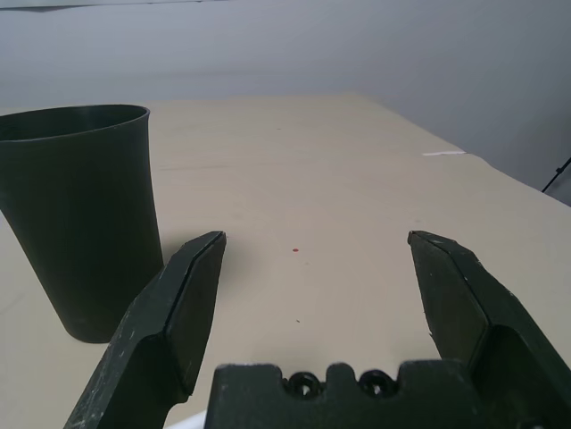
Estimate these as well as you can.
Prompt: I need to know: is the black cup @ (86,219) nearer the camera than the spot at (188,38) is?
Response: Yes

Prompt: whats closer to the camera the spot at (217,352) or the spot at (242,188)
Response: spot at (217,352)

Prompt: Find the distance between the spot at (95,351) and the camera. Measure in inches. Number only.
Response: 7.3

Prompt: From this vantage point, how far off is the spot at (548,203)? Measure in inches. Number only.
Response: 13.5

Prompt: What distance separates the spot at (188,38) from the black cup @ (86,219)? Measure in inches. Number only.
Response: 35.1

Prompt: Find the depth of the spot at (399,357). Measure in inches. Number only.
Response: 7.1

